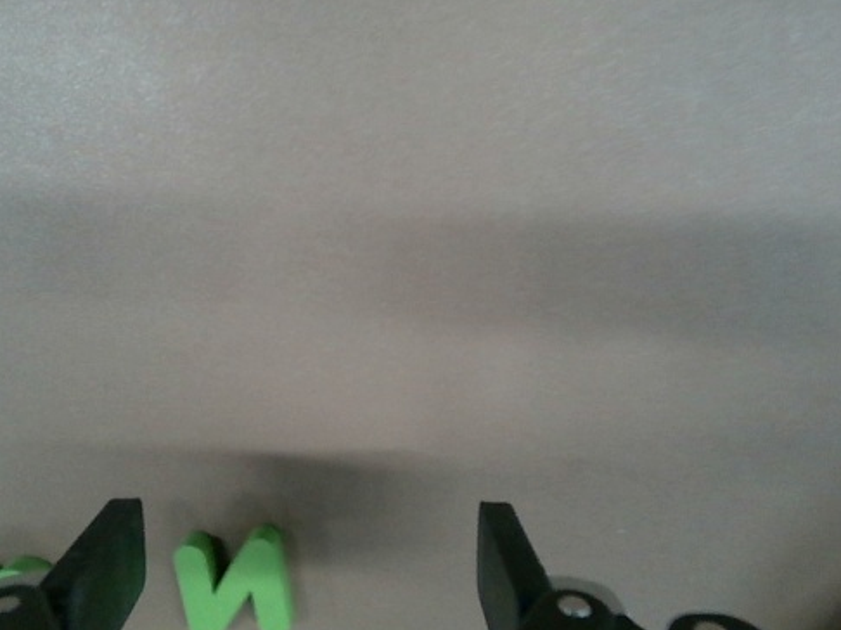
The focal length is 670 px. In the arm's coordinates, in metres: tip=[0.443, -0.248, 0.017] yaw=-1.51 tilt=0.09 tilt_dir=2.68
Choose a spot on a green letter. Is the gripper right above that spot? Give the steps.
Green letter: pixel (255, 577)
Where the gripper would land: (319, 496)
Gap right in the image: about -0.018 m
Gap up in the image: about -0.021 m
Image right, in the arm's axes = (cos(yaw), sin(yaw)) = (cos(-1.51), sin(-1.51)) = (0.061, -0.998)
Image up, in the arm's axes = (-sin(yaw), cos(yaw)) = (0.998, 0.061)
Move = gap right * image right + gap up * image up = -0.018 * (0.061, -0.998) + (-0.021) * (0.998, 0.061) = (-0.022, 0.017) m
Target = tip + move = (0.443, -0.248) + (-0.022, 0.017) = (0.421, -0.231) m
Distance to move = sqrt((-0.022)^2 + 0.017^2) = 0.028 m
Lined up (within 0.02 m)? 0.028 >= 0.02, so no
